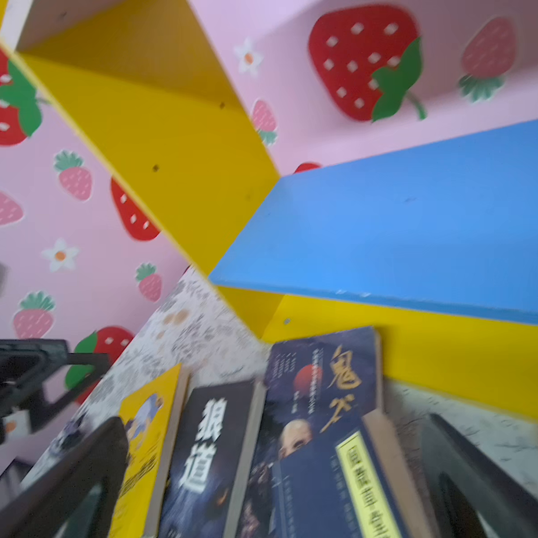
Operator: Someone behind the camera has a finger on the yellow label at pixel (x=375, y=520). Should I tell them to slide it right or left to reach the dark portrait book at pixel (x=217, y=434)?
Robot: Left.
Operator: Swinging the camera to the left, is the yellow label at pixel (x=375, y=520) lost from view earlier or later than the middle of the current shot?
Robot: Earlier.
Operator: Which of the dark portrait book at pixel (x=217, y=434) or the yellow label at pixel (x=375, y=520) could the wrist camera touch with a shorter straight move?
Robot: The yellow label.
